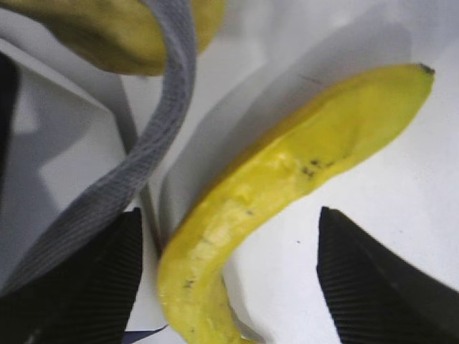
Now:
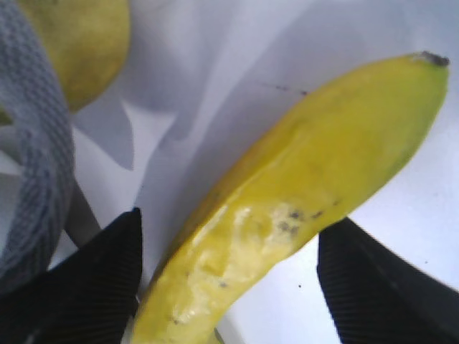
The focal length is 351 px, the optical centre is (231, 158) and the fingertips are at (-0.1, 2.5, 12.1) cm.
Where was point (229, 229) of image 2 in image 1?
[264, 169]
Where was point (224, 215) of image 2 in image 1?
[263, 157]
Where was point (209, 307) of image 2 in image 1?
[234, 231]
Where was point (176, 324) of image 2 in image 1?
[205, 242]
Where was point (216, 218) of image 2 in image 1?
[256, 160]
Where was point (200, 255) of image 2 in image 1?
[237, 187]
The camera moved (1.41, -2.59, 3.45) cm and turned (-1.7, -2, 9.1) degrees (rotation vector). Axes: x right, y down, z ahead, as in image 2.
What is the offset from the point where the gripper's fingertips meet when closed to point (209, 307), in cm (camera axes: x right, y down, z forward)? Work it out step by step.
Match in image 1: (234, 231)
Lens distortion: small
Corrected for the turn = (234, 231) rotated by (1.7, 2, -9.1) degrees = (257, 218)
Shift in y = 218 - 307 = -89 px
Pixels from centre = 218 - 158 = 60 px
Depth = (focal length * move down - pixels from centre * move ahead) / shift = (351 * (-2.59) - 60 * 3.45) / (-89) = (-909.09 - 207) / (-89) = -1116.09 / (-89) = 12.5 cm
Right of the camera = (x - centre x) * depth / focal length = (209 - 231) * 12.5 / 351 = -0.8 cm
Down from the camera = (y - centre y) * depth / focal length = (307 - 158) * 12.5 / 351 = 5.3 cm
Offset = (right, down, depth) - fingertips = (-0.8, 5.3, 12.5) - (-0.1, 2.5, 12.1) = (-0.7, 2.8, 0.4) cm
If I closed now, would that point be between the fingertips? no
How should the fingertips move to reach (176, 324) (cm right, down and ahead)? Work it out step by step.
Match in image 1: (205, 242)
Lens distortion: small
Corrected for the turn = (205, 242) rotated by (1.7, 2, -9.1) degrees = (230, 233)
Shift in y = 233 - 324 = -91 px
Pixels from centre = 233 - 158 = 75 px
Depth = (focal length * move down - pixels from centre * move ahead) / shift = (351 * (-2.59) - 75 * 3.45) / (-91) = (-909.09 - 258.75) / (-91) = -1167.84 / (-91) = 12.8 cm
Right of the camera = (x - centre x) * depth / focal length = (176 - 231) * 12.8 / 351 = -2.0 cm
Down from the camera = (y - centre y) * depth / focal length = (324 - 158) * 12.8 / 351 = 6.1 cm
Offset = (right, down, depth) - fingertips = (-2.0, 6.1, 12.8) - (-0.1, 2.5, 12.1) = (-1.9, 3.6, 0.7) cm
If I closed now, would that point be between the fingertips? no
